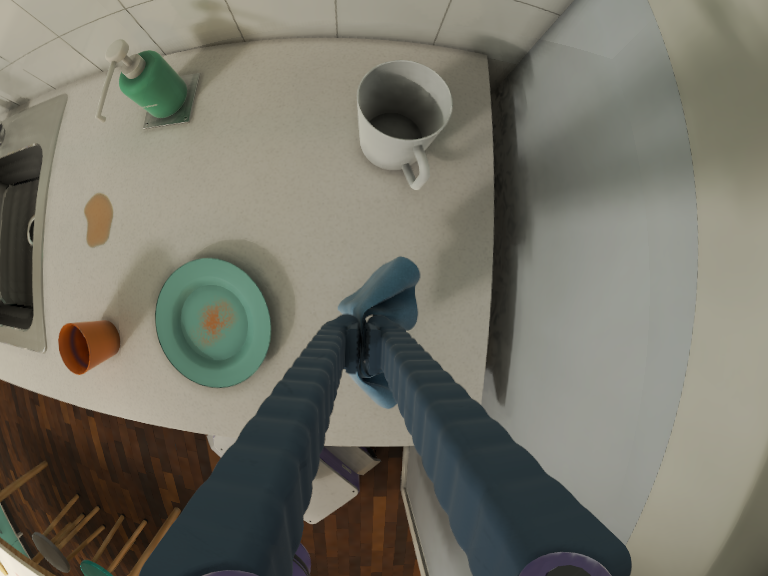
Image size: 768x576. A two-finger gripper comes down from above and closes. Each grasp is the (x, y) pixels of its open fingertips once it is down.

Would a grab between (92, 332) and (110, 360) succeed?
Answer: No

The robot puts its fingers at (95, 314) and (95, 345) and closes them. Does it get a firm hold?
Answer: No

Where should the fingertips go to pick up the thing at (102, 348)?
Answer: [[88, 311], [108, 366]]

